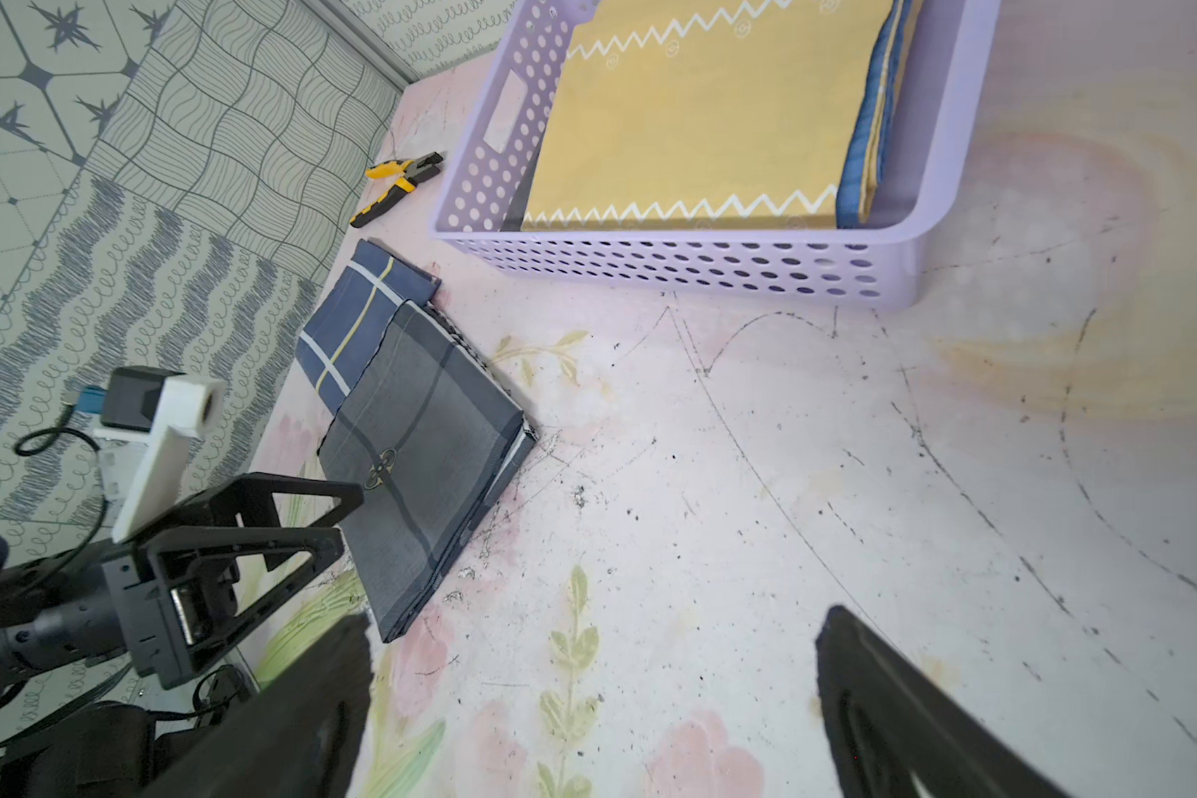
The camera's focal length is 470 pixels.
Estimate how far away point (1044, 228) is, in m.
0.218
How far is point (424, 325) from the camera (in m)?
0.460
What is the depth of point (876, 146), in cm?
22.2
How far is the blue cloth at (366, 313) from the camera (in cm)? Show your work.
True size ≈ 17.3 cm
Edge pixels: (316, 390), (401, 260)
Size in pixels = √((401 - 316)² + (390 - 260)²) = 155 px
Distance from the camera = focal length × true size / size in pixels = 470 × 17.3 / 155 = 52.5 cm
